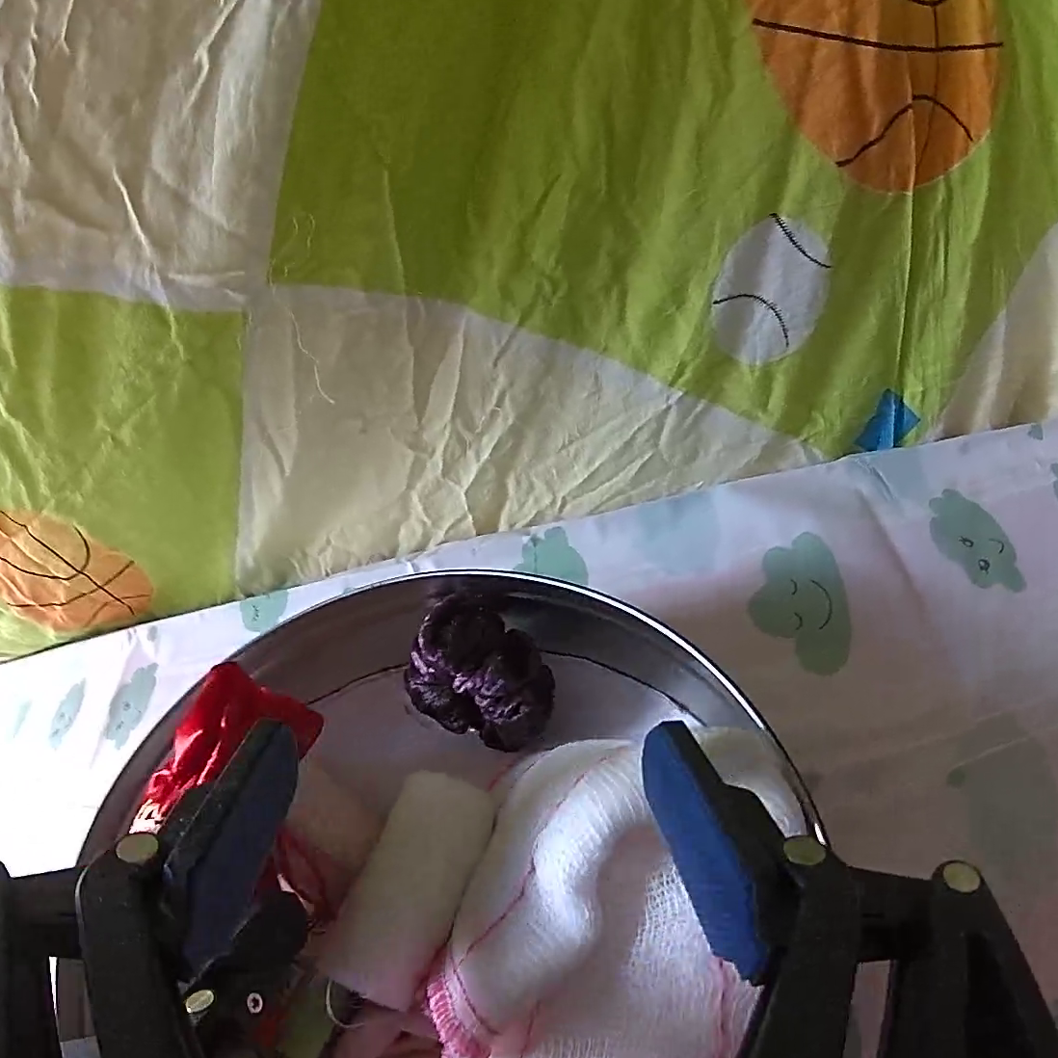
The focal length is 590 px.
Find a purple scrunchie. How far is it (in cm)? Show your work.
Location: (481, 681)
Edge pixels: (414, 641), (553, 698)
Size in the image = sqrt((553 - 414)^2 + (698 - 641)^2) = 150 px
Physical size: about 5.2 cm
Distance from the camera = focal length * physical size / size in the image = 590 * 5.2 / 150 = 20.5 cm
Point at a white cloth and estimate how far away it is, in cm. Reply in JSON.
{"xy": [558, 893], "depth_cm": 11.9}
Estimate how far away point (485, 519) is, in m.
0.332
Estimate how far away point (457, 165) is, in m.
0.189
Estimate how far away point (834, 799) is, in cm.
16.5
